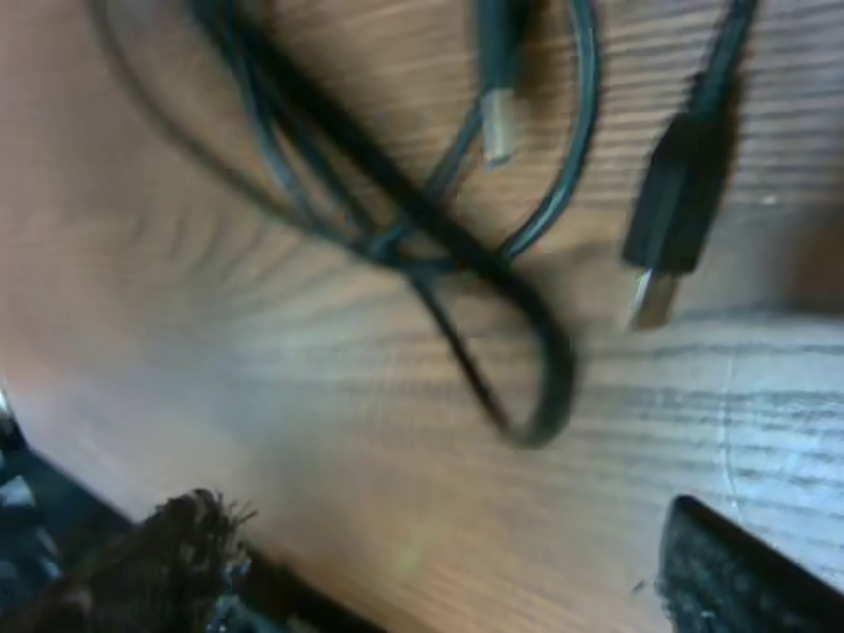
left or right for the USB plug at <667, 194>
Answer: Going by the photo, right.
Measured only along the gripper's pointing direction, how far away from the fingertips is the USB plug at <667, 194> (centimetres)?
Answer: The USB plug at <667, 194> is 3.0 cm ahead.
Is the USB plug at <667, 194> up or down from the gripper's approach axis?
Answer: It's up in the gripper's frame.
